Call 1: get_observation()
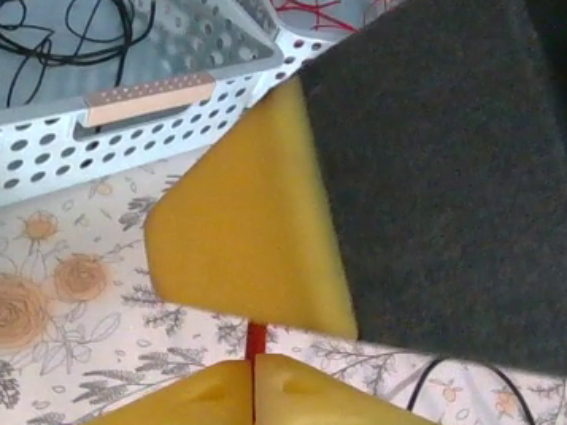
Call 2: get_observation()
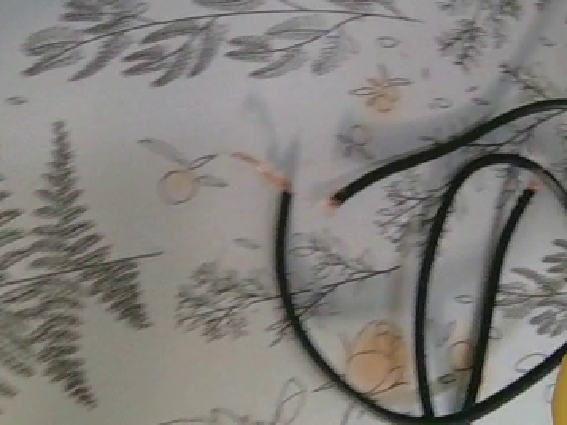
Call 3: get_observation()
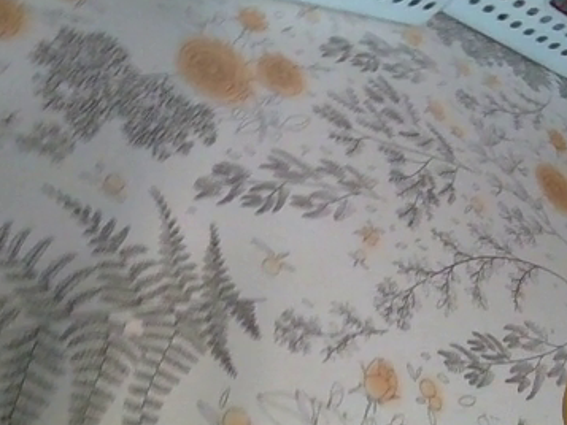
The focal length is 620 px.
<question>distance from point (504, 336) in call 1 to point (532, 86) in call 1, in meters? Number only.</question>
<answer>0.030</answer>
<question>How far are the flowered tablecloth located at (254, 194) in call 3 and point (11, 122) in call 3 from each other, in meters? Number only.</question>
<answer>0.106</answer>
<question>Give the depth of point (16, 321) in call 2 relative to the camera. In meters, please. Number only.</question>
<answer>0.126</answer>
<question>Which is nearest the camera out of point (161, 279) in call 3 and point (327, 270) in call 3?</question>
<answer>point (161, 279) in call 3</answer>
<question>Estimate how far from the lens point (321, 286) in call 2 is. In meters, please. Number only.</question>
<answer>0.155</answer>
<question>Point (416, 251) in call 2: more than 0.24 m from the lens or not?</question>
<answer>no</answer>
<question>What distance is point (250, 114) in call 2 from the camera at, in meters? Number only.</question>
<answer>0.154</answer>
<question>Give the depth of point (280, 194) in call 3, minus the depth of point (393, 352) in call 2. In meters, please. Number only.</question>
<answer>0.123</answer>
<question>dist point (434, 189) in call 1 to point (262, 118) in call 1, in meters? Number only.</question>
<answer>0.024</answer>
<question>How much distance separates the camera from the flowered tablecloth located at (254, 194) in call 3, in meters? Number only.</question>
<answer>0.276</answer>
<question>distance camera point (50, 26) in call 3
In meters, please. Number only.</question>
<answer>0.256</answer>
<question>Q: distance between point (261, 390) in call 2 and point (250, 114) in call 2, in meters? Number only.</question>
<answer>0.066</answer>
